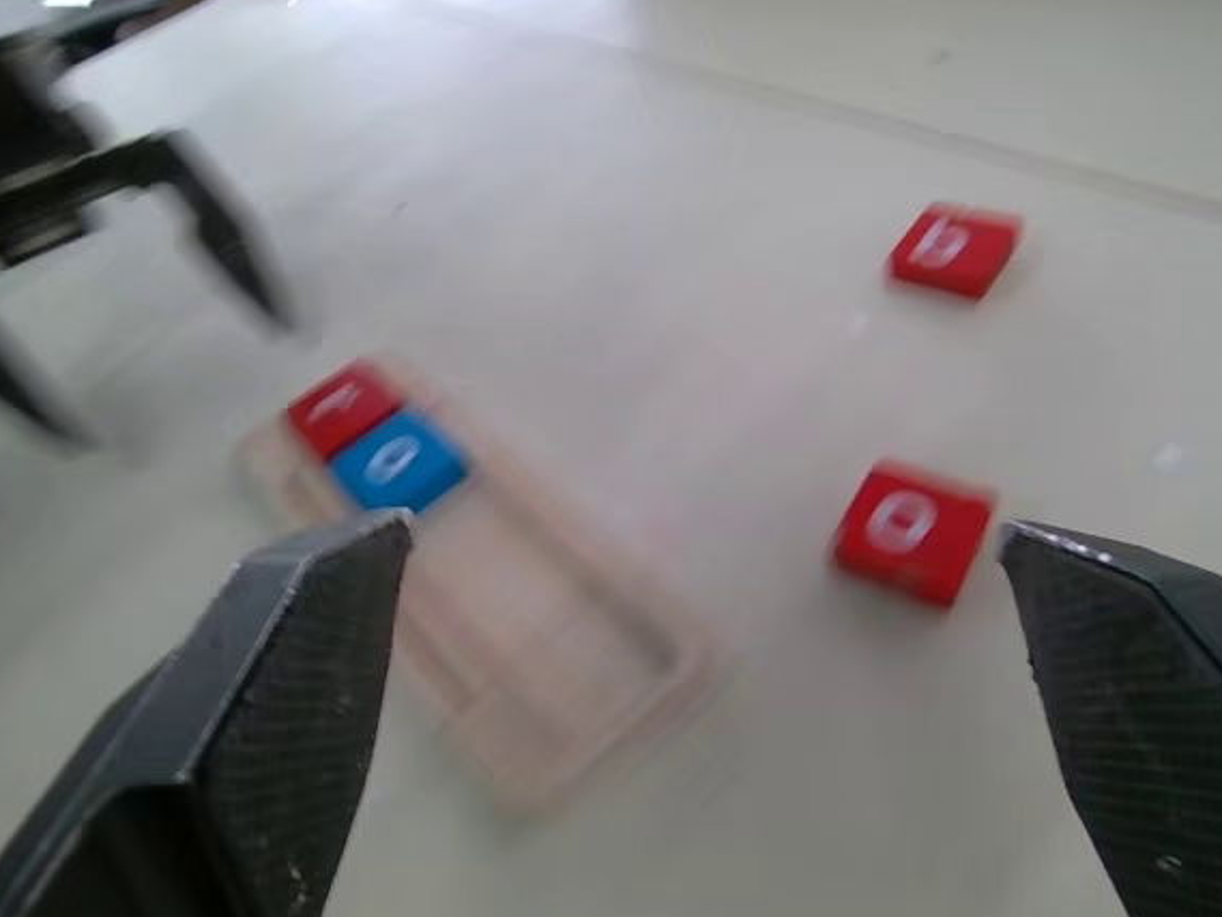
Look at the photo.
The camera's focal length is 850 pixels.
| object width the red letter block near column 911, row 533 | 0.031m. |
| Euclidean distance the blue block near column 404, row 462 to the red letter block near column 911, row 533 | 0.145m. |
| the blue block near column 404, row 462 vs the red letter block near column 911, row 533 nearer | The red letter block. |
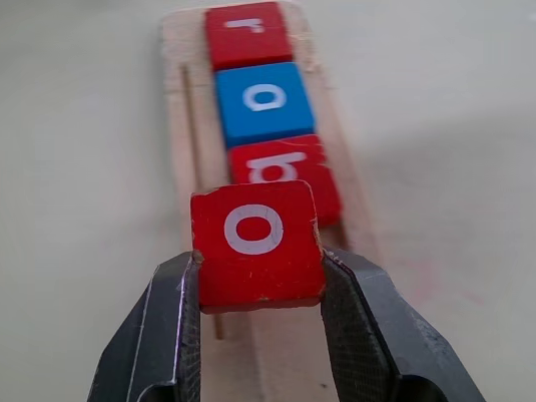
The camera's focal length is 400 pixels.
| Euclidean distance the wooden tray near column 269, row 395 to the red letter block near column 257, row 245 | 0.043m. |
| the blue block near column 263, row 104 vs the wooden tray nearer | The wooden tray. |
